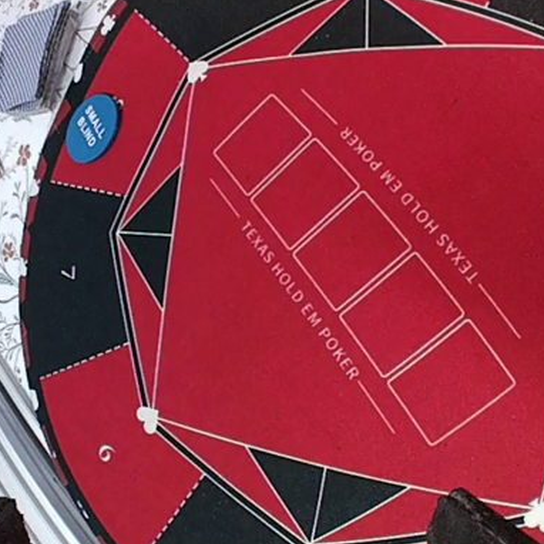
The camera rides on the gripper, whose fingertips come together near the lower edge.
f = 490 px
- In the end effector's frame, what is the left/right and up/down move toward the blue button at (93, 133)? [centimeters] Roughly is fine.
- 9 centimeters to the left, 4 centimeters up
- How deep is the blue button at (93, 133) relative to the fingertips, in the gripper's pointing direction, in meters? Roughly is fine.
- roughly 0.25 meters
